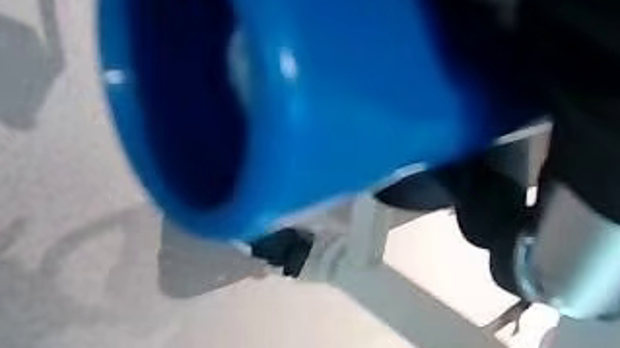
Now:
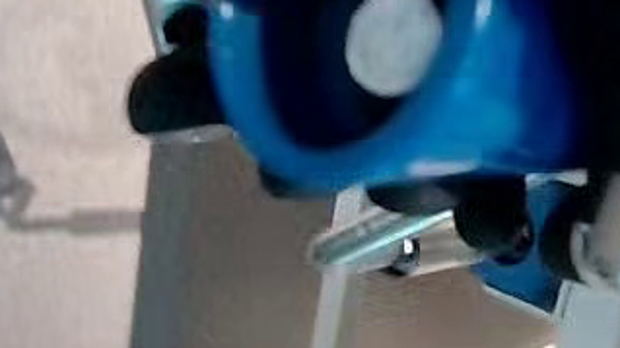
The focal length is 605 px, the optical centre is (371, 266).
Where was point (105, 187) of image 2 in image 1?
out of view
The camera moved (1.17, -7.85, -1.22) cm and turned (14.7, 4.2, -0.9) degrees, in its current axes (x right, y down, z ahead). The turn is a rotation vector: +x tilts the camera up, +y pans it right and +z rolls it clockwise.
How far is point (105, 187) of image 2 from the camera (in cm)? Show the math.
Match in image 1: out of view, so can't triangulate
Depth by eye ≈ 54.1 cm
